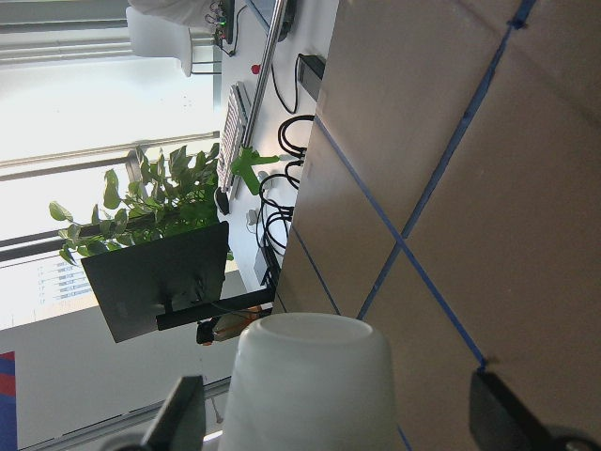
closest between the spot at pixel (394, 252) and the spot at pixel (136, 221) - The spot at pixel (394, 252).
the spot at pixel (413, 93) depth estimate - 429 millimeters.
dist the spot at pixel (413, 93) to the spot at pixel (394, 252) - 185 millimeters.
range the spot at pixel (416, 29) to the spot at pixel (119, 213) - 2812 millimeters.
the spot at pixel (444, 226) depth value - 430 millimeters.
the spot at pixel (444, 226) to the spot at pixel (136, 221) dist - 2804 millimeters.
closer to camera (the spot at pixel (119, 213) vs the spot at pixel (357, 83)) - The spot at pixel (357, 83).
